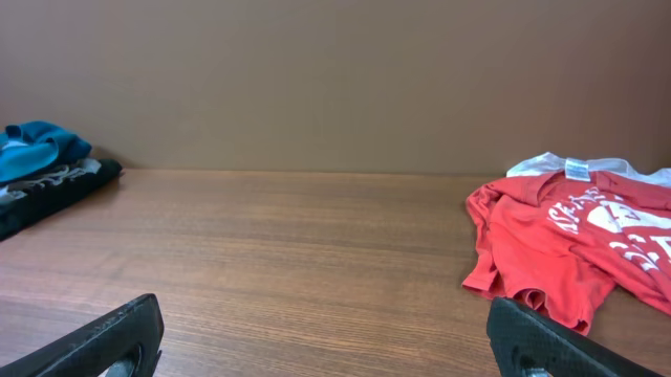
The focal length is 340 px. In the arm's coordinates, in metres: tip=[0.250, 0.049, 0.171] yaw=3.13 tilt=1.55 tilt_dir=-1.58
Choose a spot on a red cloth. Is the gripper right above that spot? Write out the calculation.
Red cloth: at (574, 236)
Spot straight below the gripper: below the picture
Error right in the picture ≈ 0.267 m
Error up in the picture ≈ 0.257 m
Picture right, in the arm's axes = (cos(yaw), sin(yaw)) = (cos(3.13), sin(3.13)) = (-1.000, 0.012)
Picture up, in the arm's axes = (-sin(yaw), cos(yaw)) = (-0.012, -1.000)
Move = error right × picture right + error up × picture up = 0.267 × (-1.000, 0.012) + 0.257 × (-0.012, -1.000) = (-0.270, -0.254) m
Goal = tip + move = (0.250, 0.049) + (-0.270, -0.254) = (-0.020, -0.205) m
Distance to move = √((-0.270)² + (-0.254)²) = 0.371 m
Lined up (within 0.02 m)? 0.371 ≥ 0.02, so no
